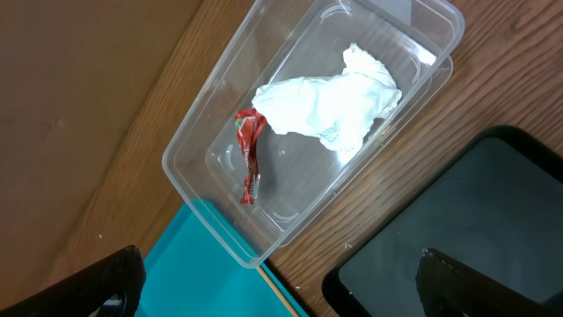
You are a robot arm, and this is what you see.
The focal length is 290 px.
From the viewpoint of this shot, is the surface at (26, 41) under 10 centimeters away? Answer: no
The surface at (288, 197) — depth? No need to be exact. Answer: 41 centimeters
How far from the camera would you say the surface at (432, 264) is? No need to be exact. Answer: 9 centimeters
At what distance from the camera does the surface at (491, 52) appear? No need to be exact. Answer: 30 centimeters
